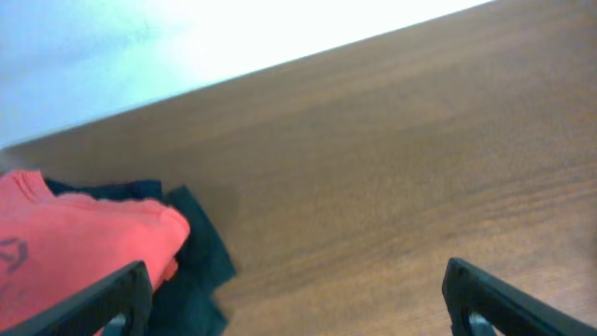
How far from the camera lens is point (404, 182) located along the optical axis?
0.38m

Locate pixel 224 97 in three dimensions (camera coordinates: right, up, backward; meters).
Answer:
(-0.139, 0.131, -0.558)

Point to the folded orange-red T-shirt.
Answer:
(84, 244)

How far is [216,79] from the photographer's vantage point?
588 millimetres

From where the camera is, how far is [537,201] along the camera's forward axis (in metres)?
0.34

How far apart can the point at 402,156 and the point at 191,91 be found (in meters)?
0.41

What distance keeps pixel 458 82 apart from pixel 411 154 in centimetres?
16.4

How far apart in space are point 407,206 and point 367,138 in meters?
0.12

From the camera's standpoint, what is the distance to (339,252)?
343 mm

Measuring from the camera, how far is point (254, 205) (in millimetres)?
402

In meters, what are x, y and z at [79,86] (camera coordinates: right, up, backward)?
(-0.392, 0.147, -0.535)

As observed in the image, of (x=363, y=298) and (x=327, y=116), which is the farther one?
(x=327, y=116)

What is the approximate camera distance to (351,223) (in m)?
0.36

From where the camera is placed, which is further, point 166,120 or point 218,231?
point 166,120

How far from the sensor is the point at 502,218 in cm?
33.1

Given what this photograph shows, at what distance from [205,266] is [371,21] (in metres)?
0.51

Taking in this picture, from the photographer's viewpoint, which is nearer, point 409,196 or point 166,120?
point 409,196

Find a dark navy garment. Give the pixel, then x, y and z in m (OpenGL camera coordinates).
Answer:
(201, 257), at (-0.116, -0.105, -0.358)

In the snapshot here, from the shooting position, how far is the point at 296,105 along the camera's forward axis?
50.7cm
